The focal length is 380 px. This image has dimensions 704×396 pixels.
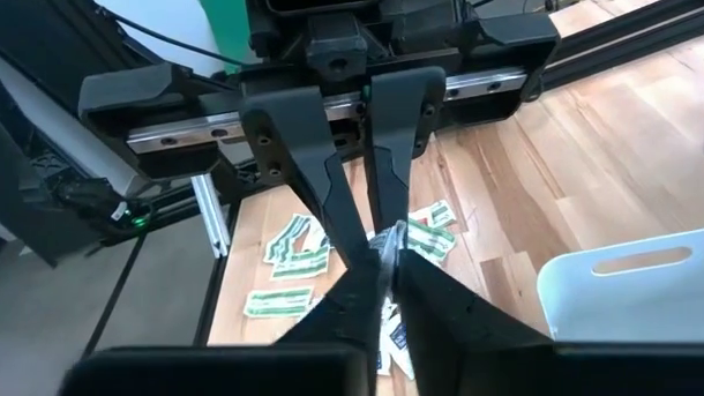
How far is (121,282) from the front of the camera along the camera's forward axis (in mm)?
2079

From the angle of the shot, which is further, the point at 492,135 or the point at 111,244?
the point at 111,244

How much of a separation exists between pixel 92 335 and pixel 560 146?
2.25 metres

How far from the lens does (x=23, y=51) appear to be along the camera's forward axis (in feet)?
5.78

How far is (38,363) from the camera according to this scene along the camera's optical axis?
1.90m

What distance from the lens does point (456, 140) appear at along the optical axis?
48.4 centimetres

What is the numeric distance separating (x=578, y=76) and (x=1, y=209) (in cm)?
283.5

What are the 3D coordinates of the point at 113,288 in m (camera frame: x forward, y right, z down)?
(2.084, -1.325, 0.501)

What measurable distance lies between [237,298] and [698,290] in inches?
16.96

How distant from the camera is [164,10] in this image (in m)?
2.83

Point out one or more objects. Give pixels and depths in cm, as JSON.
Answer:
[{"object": "packet", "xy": [392, 240], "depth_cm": 11.8}]

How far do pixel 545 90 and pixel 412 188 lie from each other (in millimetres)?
216

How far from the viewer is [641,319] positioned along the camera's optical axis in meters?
0.27

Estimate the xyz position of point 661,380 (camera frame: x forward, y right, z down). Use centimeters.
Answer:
(3.5, 3.0, 1.8)

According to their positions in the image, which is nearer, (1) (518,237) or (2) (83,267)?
(1) (518,237)

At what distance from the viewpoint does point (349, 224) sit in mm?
131

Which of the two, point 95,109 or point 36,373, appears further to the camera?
point 36,373

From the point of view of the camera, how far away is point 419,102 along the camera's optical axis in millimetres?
138
